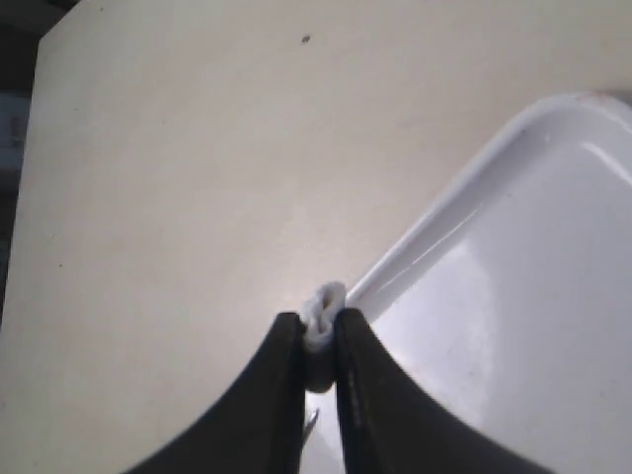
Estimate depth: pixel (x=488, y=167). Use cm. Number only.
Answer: 21.2
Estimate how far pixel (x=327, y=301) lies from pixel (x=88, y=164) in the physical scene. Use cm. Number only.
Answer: 51.6
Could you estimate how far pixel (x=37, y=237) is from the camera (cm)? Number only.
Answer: 65.7
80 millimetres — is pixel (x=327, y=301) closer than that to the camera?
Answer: no
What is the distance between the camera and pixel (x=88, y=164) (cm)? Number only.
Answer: 55.7
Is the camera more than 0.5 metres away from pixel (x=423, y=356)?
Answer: no
